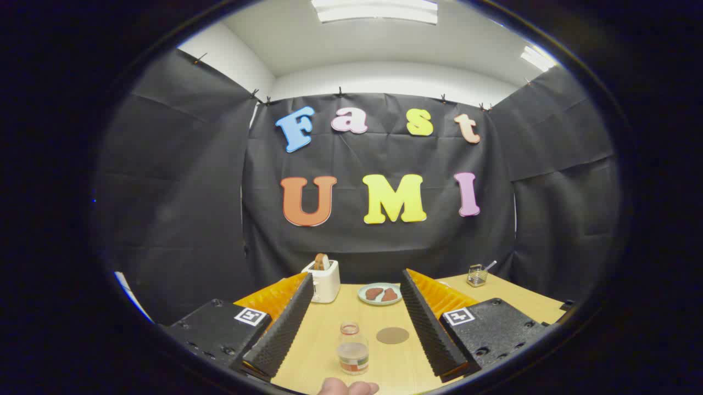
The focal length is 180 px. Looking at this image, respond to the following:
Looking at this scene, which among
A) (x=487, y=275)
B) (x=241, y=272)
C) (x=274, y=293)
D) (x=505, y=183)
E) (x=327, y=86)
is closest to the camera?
(x=274, y=293)

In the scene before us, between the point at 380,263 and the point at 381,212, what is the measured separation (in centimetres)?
31.1

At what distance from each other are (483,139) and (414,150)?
25.10 inches

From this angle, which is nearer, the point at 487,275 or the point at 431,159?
the point at 487,275

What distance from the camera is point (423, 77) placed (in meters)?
1.275

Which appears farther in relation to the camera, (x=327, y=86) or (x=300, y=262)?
(x=327, y=86)

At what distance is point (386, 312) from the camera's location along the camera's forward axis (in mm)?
536

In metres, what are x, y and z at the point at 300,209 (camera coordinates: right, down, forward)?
(-0.301, 0.029, 0.948)

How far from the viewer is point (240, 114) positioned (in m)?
0.879

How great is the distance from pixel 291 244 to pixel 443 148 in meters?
1.168

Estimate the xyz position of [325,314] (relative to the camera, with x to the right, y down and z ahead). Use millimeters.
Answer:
(-109, 454, 530)

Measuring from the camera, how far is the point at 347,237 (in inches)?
35.95

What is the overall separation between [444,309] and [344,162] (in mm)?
1007

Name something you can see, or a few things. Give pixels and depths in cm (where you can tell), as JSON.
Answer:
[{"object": "round brown coaster", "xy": [392, 335], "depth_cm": 38.8}, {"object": "wooden table", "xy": [324, 340]}, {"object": "small wire basket", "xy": [477, 276]}, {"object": "white toaster", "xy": [325, 281], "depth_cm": 60.9}, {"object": "small clear bottle", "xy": [353, 349]}, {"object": "plate", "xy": [379, 294], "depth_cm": 67.7}]

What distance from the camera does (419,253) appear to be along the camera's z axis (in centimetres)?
90.1

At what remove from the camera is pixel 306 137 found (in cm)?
104.9

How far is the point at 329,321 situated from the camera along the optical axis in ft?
1.588

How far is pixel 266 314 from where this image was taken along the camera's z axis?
0.216 ft
